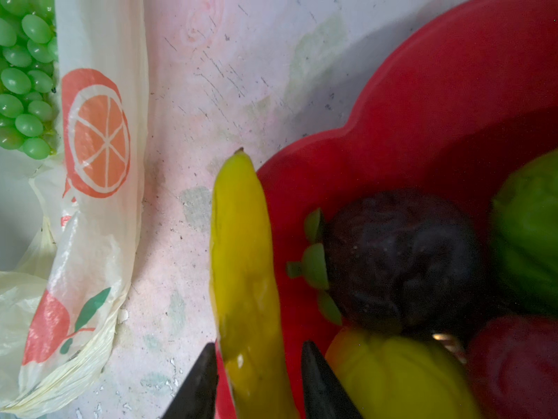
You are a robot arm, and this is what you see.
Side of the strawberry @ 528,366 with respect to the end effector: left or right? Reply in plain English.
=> Compared with the jaws, the strawberry @ 528,366 is off to the right.
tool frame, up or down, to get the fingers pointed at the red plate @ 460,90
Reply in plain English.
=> In gripper coordinates, the vertical direction toward the red plate @ 460,90 is up.
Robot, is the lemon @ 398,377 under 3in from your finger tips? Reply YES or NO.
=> YES
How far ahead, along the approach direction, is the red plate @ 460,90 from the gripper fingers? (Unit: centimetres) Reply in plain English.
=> Along the tool axis, the red plate @ 460,90 sits beyond the tool tip by 3.7cm.
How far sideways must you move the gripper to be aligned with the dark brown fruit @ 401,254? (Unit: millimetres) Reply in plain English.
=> Measured sideways from the fingers, the position of the dark brown fruit @ 401,254 is 51mm to the right.
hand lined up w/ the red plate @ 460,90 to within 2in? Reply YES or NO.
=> NO
